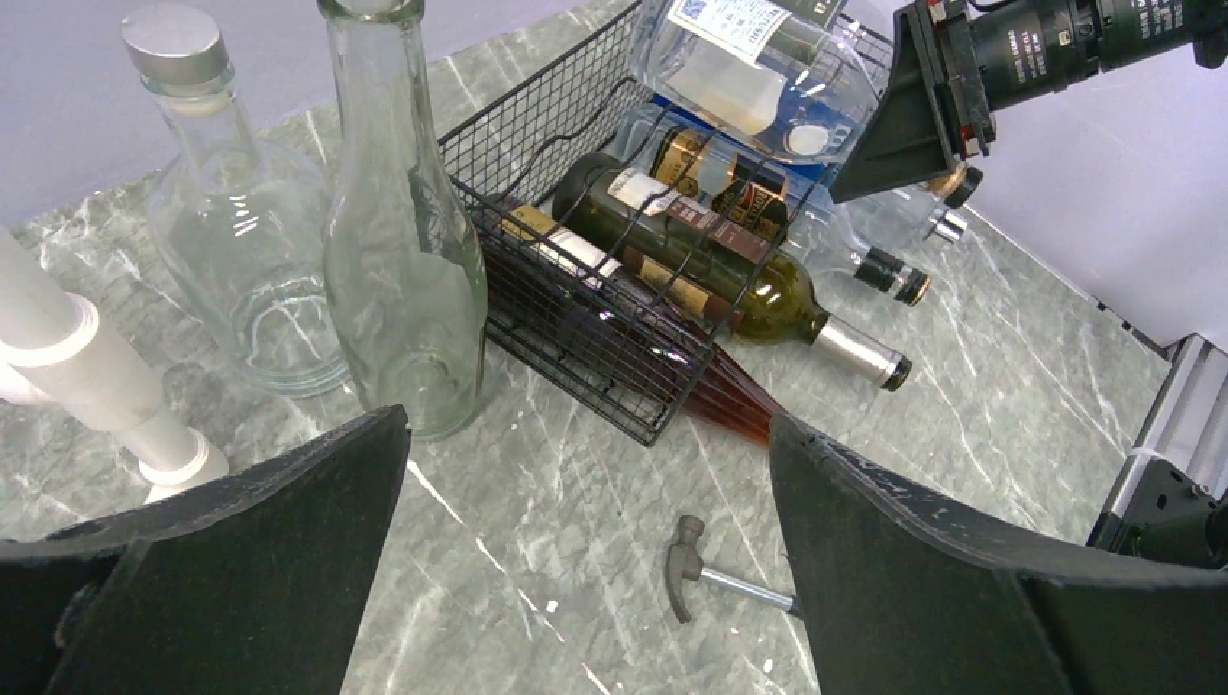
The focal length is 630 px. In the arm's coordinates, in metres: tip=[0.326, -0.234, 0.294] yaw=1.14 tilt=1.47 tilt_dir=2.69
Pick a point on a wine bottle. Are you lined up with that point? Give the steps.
Wine bottle: at (675, 232)
Where the gripper would land if lowered straight down: (516, 625)
Error right in the image ≈ 0.087 m
Error up in the image ≈ 0.256 m
Image right, in the arm's axes = (cos(yaw), sin(yaw)) = (cos(1.14), sin(1.14)) = (0.418, 0.909)
Image up, in the arm's axes = (-sin(yaw), cos(yaw)) = (-0.909, 0.418)
Move = error right * image right + error up * image up = 0.087 * (0.418, 0.909) + 0.256 * (-0.909, 0.418) = (-0.196, 0.186) m
Target = tip + move = (0.326, -0.234) + (-0.196, 0.186) = (0.130, -0.048) m
Length of the move = sqrt((-0.196)^2 + 0.186^2) = 0.270 m
Lined up (within 0.02 m)? 0.270 >= 0.02, so no
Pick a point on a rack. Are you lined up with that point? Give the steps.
Rack: at (603, 340)
Where the gripper would land if lowered straight down: (516, 625)
Error right in the image ≈ 0.040 m
Error up in the image ≈ 0.171 m
Image right, in the arm's axes = (cos(yaw), sin(yaw)) = (cos(1.14), sin(1.14)) = (0.418, 0.909)
Image up, in the arm's axes = (-sin(yaw), cos(yaw)) = (-0.909, 0.418)
Move = error right * image right + error up * image up = 0.040 * (0.418, 0.909) + 0.171 * (-0.909, 0.418) = (-0.139, 0.108) m
Target = tip + move = (0.326, -0.234) + (-0.139, 0.108) = (0.187, -0.126) m
Length of the move = sqrt((-0.139)^2 + 0.108^2) = 0.176 m
Lined up (within 0.02 m)? 0.176 >= 0.02, so no
